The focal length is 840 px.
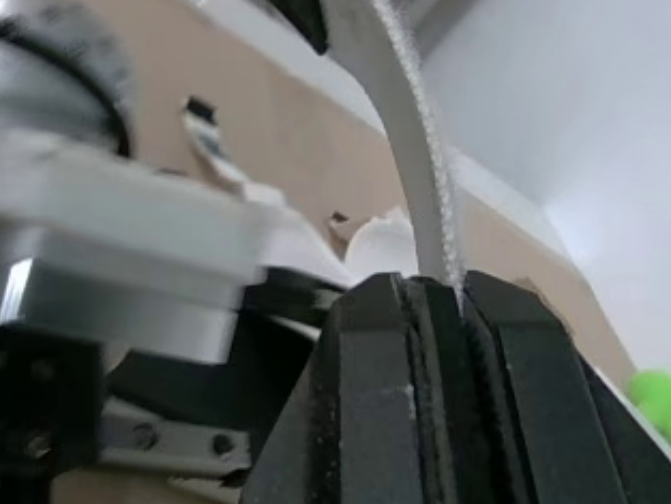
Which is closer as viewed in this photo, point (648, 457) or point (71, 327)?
point (648, 457)

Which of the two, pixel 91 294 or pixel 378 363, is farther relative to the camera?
pixel 91 294

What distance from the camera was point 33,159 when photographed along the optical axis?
142mm

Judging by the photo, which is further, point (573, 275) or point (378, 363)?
point (573, 275)

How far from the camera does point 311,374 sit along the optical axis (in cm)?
7.5

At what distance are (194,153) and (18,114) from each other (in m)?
0.301

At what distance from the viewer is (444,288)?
0.084 m

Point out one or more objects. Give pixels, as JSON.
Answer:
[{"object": "strap", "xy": [391, 116]}]

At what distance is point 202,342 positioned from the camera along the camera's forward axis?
0.163 metres

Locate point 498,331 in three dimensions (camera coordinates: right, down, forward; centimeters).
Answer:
(1.4, 0.7, 7.4)

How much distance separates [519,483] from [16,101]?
180 millimetres

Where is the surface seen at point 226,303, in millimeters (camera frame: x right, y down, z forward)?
(-21, 10, 162)

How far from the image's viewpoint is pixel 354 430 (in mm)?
66

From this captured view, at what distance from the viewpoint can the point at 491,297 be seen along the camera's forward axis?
3.19 inches

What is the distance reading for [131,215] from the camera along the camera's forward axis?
5.78 inches

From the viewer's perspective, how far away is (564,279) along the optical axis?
91.9 centimetres

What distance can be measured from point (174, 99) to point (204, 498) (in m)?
0.306
